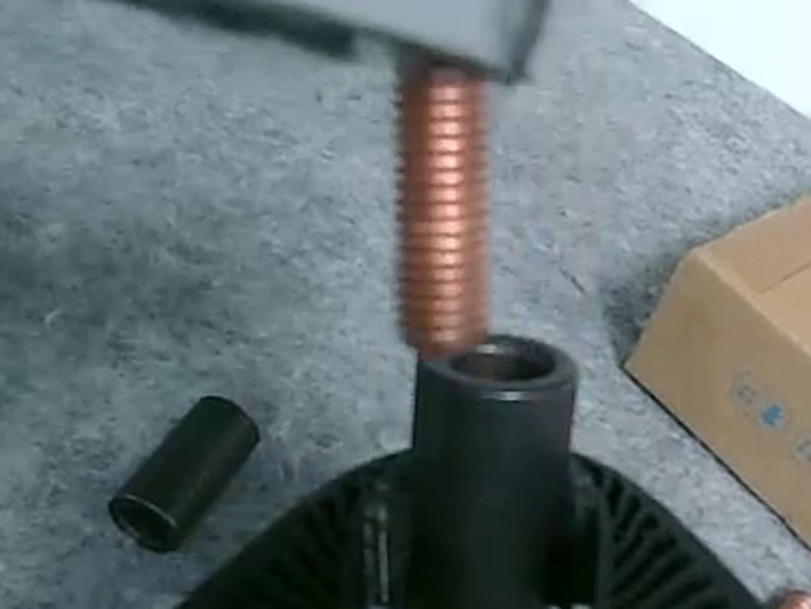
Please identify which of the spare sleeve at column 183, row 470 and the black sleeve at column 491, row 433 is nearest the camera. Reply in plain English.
I'd say the black sleeve.
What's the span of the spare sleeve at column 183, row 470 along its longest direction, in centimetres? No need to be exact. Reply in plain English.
I'd put the spare sleeve at column 183, row 470 at 4 centimeters.
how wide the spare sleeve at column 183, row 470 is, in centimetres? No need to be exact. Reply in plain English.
Roughly 2 centimeters.
